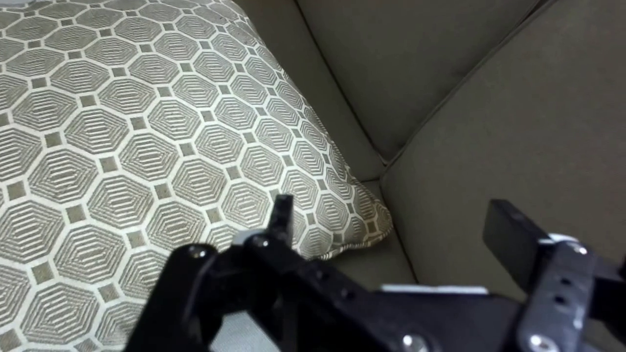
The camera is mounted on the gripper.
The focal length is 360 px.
The surface at column 377, row 89 appears at a camera distance of 546 millimeters.
The surface at column 304, row 127 appears at a camera distance of 423 millimeters.
The surface at column 393, row 277 appears at a camera distance of 453 millimeters.
The surface at column 469, row 138 appears at a camera distance of 385 millimeters.
The surface at column 43, row 17 appears at a camera distance of 365 millimeters.
The surface at column 611, row 157 appears at a camera distance of 272 millimeters.
By my estimate, the surface at column 50, row 99 is 317 millimeters from the camera.
The distance of the surface at column 393, row 277 from the surface at column 304, row 127 is about 218 millimeters.
